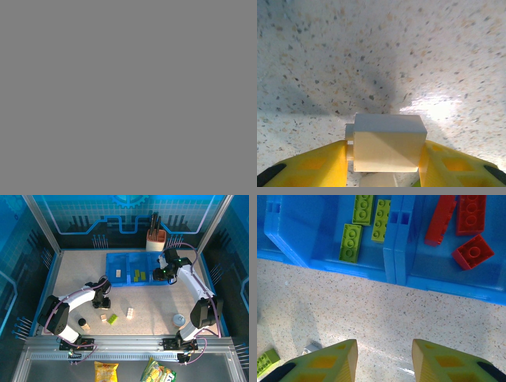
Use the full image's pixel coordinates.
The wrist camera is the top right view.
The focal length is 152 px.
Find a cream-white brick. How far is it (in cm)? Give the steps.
Position in the image: (389, 142)
Edge pixels: (353, 142), (423, 144)
Apparent size = √((423 - 353)² + (144 - 142)²) = 70 px
Physical size ≈ 3.8 cm
Depth = focal length × physical size / apparent size = 152 × 3.8 / 70 = 8.3 cm
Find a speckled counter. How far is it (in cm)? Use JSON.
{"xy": [373, 58], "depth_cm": 9.9}
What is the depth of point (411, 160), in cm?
8.7
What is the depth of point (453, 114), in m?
0.122
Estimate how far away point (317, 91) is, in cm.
10.4
